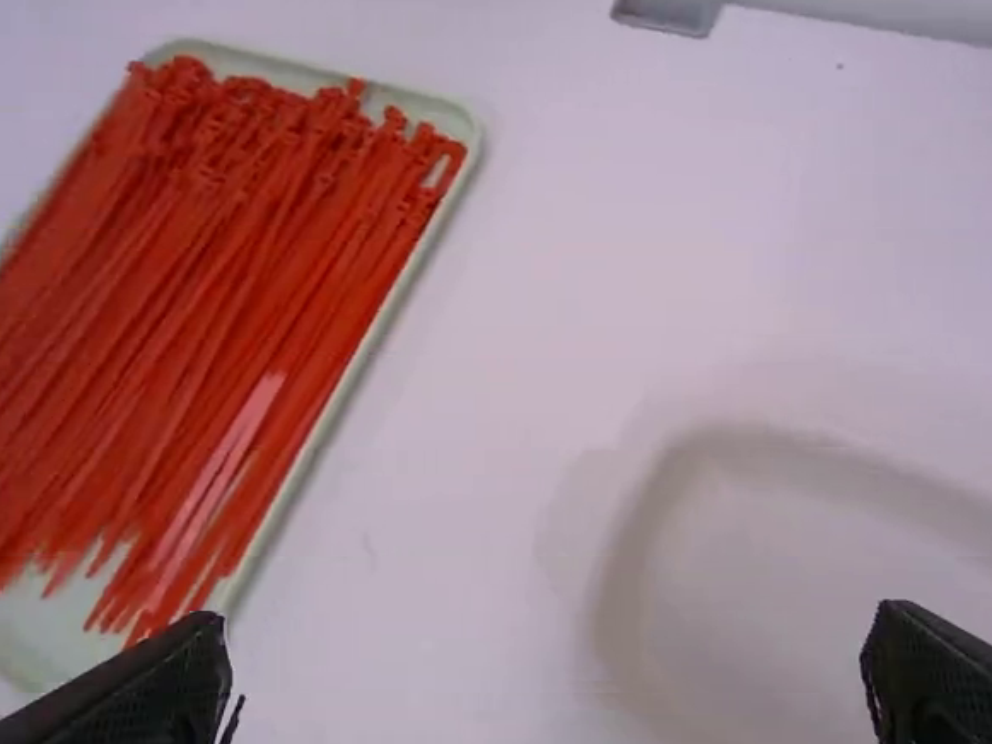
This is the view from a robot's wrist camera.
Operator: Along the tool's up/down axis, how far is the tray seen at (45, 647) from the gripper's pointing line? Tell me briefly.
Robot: 17.6 cm down in the tool frame.
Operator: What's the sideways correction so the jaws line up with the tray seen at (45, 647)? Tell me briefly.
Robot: Just about 24.5 cm to the left.
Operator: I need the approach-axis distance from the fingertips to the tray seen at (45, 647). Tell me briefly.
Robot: 16.5 cm ahead.
